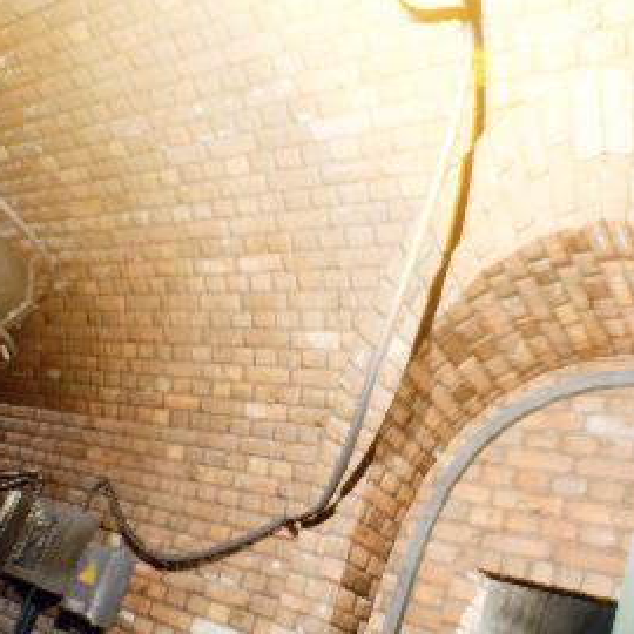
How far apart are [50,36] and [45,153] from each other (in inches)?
31.1

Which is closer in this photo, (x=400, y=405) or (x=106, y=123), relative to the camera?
(x=400, y=405)

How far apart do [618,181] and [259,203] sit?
1.69 meters

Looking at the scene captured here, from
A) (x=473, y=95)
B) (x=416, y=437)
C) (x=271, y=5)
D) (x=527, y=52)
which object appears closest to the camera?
(x=527, y=52)

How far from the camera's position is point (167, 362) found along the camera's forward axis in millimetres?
4261

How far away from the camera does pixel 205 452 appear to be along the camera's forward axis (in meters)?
4.00

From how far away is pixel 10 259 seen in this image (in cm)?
399

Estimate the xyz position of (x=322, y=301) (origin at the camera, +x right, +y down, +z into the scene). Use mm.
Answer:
(29, -54, 3556)

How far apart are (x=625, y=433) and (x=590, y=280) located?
70cm

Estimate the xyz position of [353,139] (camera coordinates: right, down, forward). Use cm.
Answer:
(15, -71, 322)

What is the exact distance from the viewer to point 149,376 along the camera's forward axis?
14.3ft

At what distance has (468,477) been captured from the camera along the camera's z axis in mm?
3370

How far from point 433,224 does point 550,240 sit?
1.60ft

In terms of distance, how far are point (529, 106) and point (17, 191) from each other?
3313 mm

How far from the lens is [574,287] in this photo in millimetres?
2952

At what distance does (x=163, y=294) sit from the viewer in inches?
167

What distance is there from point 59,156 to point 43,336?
1.28 meters

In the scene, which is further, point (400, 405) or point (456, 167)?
point (400, 405)

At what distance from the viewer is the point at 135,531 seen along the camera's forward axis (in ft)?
13.5

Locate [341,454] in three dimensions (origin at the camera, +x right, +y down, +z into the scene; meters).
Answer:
(0.10, 0.58, 3.05)

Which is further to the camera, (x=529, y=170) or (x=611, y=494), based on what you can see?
(x=611, y=494)

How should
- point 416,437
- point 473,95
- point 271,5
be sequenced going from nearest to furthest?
point 473,95
point 271,5
point 416,437

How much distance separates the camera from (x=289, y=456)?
364 centimetres
